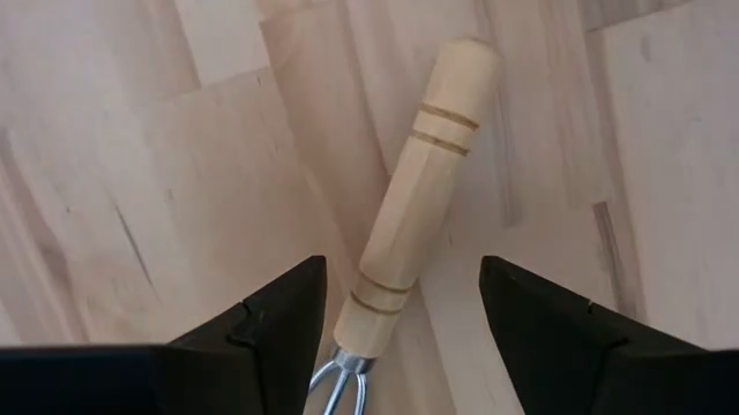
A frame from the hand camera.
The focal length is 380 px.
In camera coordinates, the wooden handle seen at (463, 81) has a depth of 9 centimeters.
